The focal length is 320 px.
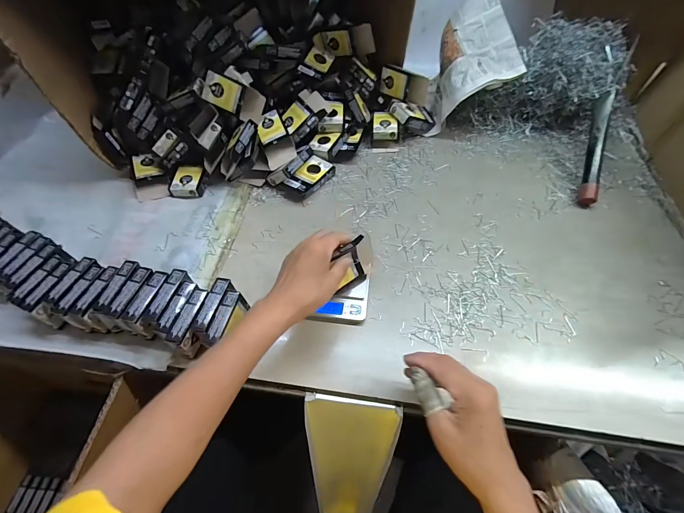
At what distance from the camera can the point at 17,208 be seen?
56.5cm

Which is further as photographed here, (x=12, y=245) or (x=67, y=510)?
(x=12, y=245)

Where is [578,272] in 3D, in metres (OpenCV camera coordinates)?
(0.350, 0.024, 0.477)

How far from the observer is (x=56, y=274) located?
419 mm

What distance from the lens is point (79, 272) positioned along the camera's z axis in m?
0.421

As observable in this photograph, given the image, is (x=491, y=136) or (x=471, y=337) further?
(x=491, y=136)

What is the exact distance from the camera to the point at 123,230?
1.745ft

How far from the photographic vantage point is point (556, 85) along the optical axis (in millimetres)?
606

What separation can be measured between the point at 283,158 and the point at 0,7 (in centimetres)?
39.2

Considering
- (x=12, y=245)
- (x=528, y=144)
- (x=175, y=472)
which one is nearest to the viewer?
(x=175, y=472)

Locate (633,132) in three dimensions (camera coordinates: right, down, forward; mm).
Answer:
(612, -261, 677)

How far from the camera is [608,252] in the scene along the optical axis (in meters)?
0.498

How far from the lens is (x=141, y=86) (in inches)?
22.56

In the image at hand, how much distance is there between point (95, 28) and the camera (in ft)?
2.171

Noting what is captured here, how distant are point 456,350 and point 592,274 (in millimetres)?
254

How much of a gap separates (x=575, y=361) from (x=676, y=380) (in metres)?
0.112

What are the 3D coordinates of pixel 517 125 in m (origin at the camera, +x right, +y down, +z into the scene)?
(0.368, -0.276, 0.678)

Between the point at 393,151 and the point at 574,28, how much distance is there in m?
0.371

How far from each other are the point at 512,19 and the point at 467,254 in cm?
63.3

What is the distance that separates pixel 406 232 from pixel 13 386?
76.6cm

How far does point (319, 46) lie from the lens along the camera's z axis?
652 millimetres

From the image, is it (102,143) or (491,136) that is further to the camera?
(491,136)

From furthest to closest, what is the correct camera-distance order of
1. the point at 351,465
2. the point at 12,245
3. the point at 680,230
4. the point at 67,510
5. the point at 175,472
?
1. the point at 680,230
2. the point at 12,245
3. the point at 351,465
4. the point at 175,472
5. the point at 67,510
